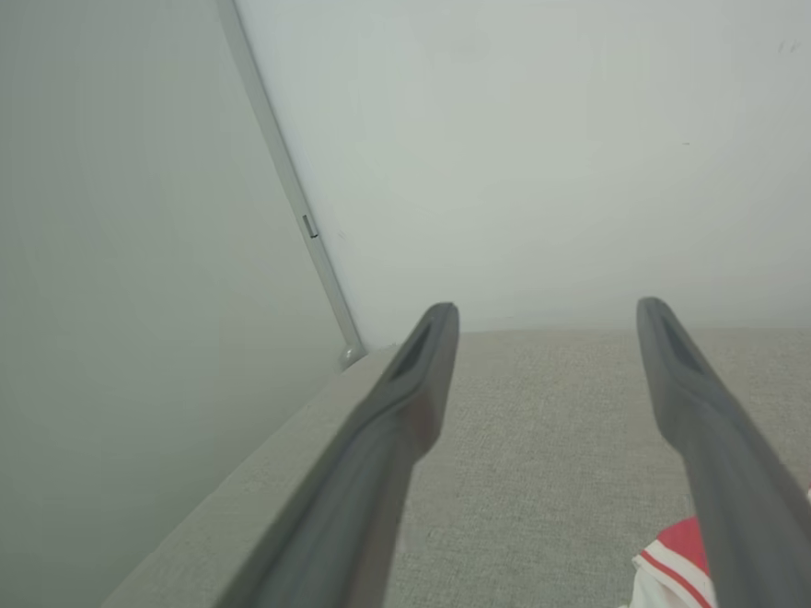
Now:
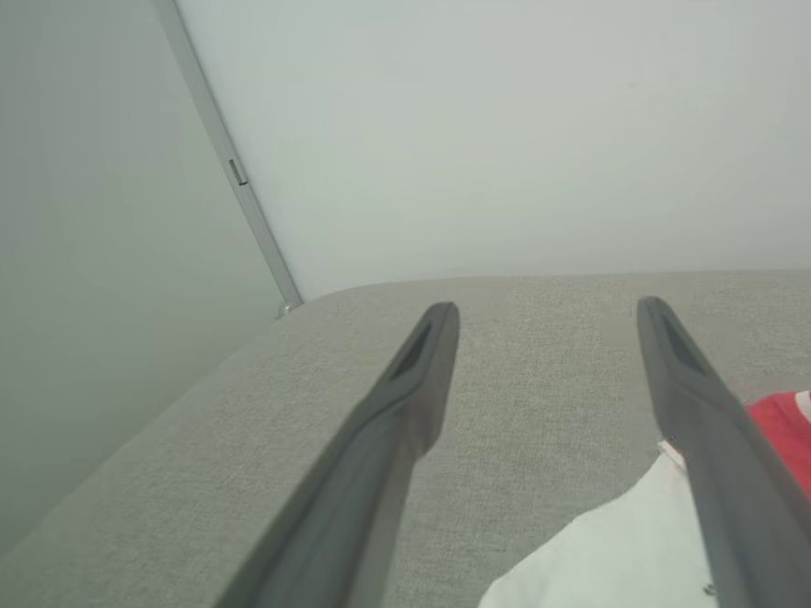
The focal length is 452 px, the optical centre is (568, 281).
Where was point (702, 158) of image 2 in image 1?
[755, 211]
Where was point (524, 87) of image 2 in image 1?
[578, 145]
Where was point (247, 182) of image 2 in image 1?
[317, 235]
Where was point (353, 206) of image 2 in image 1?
[413, 256]
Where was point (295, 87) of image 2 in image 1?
[364, 148]
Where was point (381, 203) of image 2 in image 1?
[439, 253]
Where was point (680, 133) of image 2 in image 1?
[732, 187]
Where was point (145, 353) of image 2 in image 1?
[221, 397]
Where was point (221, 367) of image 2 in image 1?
[295, 419]
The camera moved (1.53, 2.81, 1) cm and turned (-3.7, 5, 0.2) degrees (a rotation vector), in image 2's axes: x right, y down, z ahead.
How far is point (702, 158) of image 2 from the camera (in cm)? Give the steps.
In image 1: (755, 211)
Lens distortion: small
Without the rotation = (755, 211) rotated by (3.7, -5, -0.2) degrees = (712, 183)
Shift in y = 183 - 158 = 25 px
Pixels from centre = 183 - 281 = -98 px
Depth = (focal length × move down - pixels from centre × move ahead) / shift = (452 × 2.81 - (-98) × 1) / 25 = (1270.12 - (-98)) / 25 = 1368.12 / 25 = 54.7 cm
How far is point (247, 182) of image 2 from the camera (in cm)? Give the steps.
In image 1: (317, 235)
Lens distortion: small
Without the rotation = (317, 235) rotated by (3.7, -5, -0.2) degrees = (260, 203)
Shift in y = 203 - 182 = 21 px
Pixels from centre = 203 - 281 = -78 px
Depth = (focal length × move down - pixels from centre × move ahead) / shift = (452 × 2.81 - (-78) × 1) / 21 = (1270.12 - (-78)) / 21 = 1348.12 / 21 = 64.2 cm
